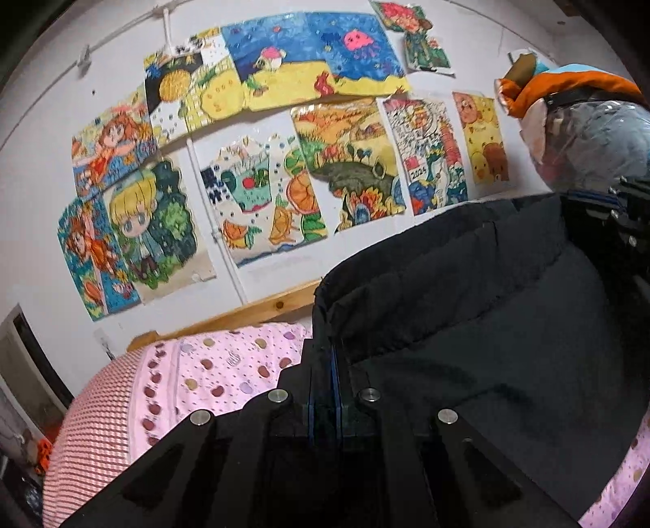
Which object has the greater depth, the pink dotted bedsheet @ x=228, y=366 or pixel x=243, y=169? pixel x=243, y=169
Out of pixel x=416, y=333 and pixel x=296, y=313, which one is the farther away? pixel x=296, y=313
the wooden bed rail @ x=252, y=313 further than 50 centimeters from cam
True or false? true
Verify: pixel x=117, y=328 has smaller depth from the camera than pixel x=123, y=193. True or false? false
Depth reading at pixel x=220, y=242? 58.3 centimeters
